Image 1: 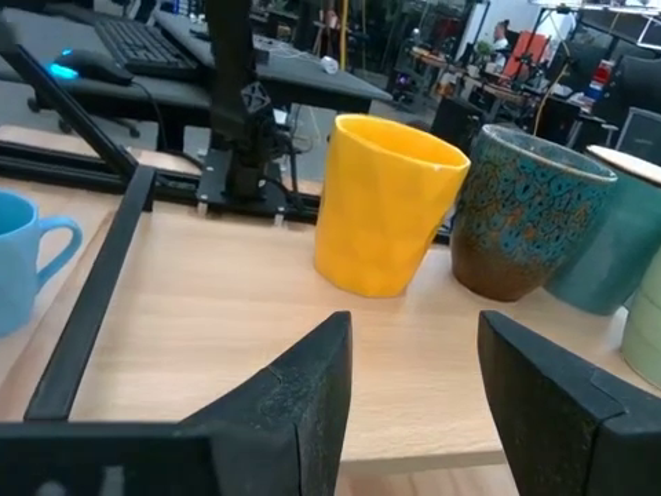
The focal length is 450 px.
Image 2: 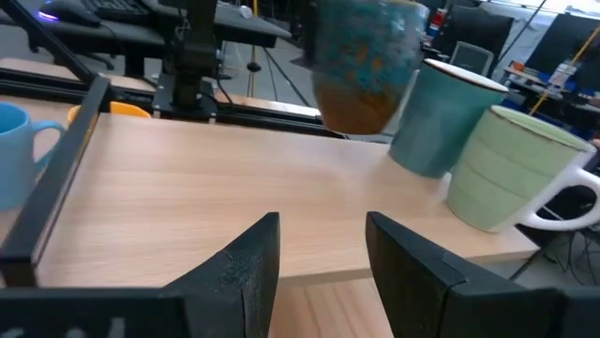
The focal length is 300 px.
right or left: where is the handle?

Right

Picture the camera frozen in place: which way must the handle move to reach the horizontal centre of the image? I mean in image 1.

Right

